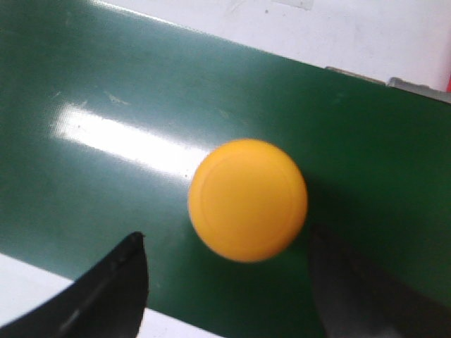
Q1. If the camera's view of one object were obstructed by the other after lining them up, which would be getting obstructed, the yellow button near x=249, y=198 or the dark green belt near x=106, y=84?
A1. the dark green belt

Q2. In standard pixel coordinates, does the dark green belt near x=106, y=84 have a smaller x-coordinate than the yellow button near x=249, y=198?
A2. yes

Q3. Comparing closeness to the camera, which of these claims is accurate: the dark green belt near x=106, y=84 is nearer or the yellow button near x=249, y=198 is nearer?
A3. the yellow button is nearer

Q4. Suppose a hand presses on the camera-view left side of the dark green belt near x=106, y=84 and shoves it sideways; will the dark green belt near x=106, y=84 go away from the gripper or toward the gripper?
A4. toward the gripper

